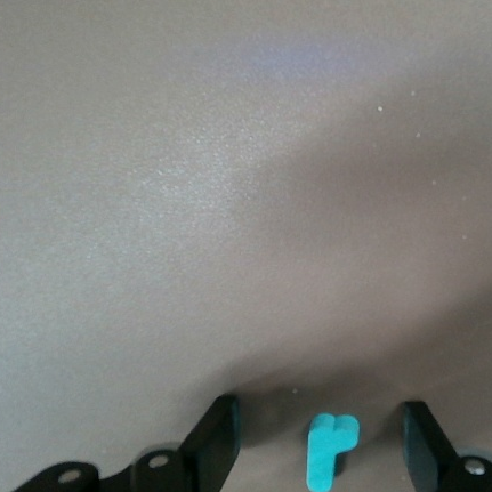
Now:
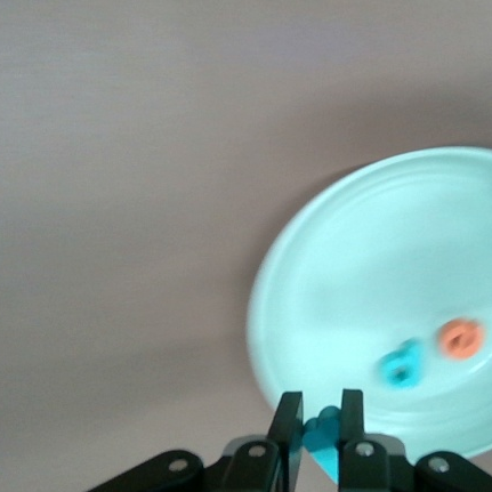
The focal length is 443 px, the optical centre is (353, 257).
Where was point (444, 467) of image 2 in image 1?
on the gripper
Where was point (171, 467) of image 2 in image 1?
on the gripper
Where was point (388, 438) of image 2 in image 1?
moved
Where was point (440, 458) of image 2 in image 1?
on the gripper
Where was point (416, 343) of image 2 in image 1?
out of view
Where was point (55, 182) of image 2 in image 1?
out of view
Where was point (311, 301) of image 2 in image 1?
out of view
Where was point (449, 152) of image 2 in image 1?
out of view
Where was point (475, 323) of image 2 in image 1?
out of view
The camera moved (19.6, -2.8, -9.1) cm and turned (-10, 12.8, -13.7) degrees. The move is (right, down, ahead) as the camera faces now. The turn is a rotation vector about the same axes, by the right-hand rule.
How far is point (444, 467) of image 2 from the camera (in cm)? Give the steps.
Match in image 1: it moves with the camera, so can't triangulate
Estimated depth: about 10.7 cm
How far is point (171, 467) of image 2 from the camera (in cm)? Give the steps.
Match in image 1: it moves with the camera, so can't triangulate
Estimated depth: about 10.7 cm
